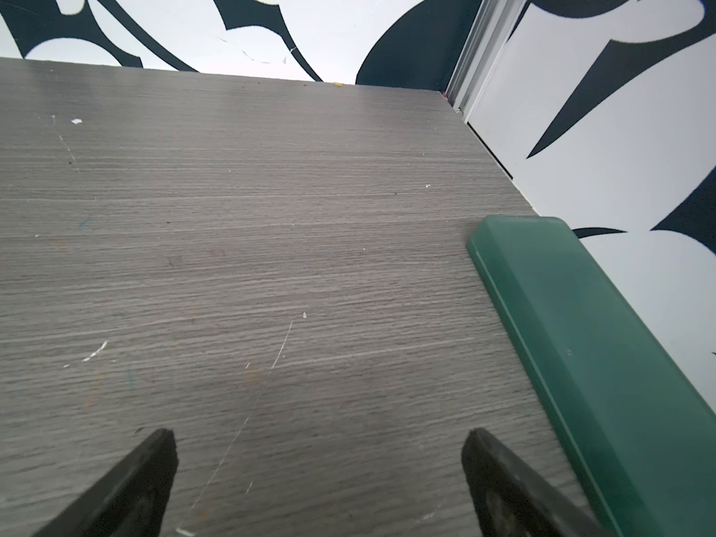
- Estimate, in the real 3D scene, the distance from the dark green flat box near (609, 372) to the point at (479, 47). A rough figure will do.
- 40 centimetres
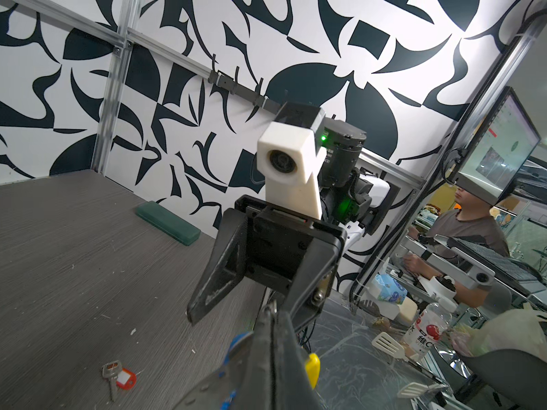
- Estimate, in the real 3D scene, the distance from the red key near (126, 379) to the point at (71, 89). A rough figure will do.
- 72 centimetres
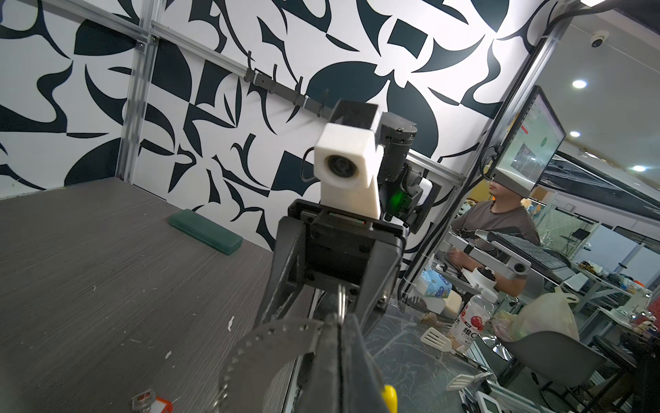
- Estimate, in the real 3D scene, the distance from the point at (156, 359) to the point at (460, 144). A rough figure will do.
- 84 centimetres
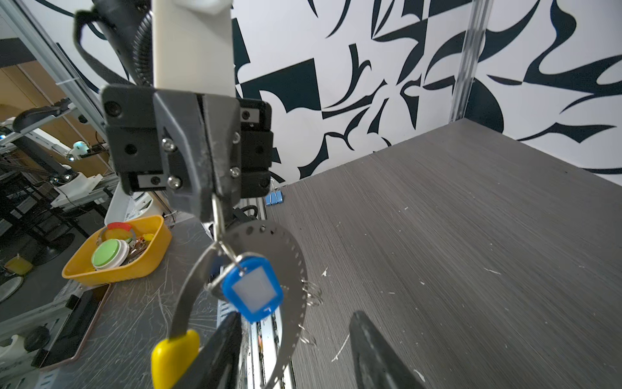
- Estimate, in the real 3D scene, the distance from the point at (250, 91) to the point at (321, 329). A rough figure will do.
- 55 centimetres
